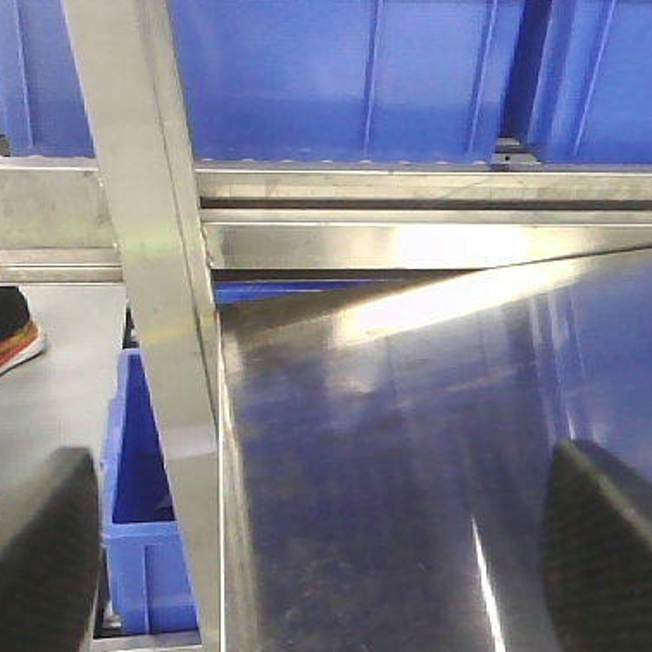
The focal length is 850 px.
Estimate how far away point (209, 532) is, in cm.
75.1
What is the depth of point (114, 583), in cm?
98.0
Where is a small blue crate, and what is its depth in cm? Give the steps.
Location: (149, 582)
Edges: (112, 402), (159, 632)
Size in pixels = √((159 - 112)² + (632 - 402)²) = 235 px
True size ≈ 29.3 cm
Depth = focal length × true size / size in pixels = 850 × 29.3 / 235 = 106.0 cm
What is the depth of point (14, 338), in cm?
203.5
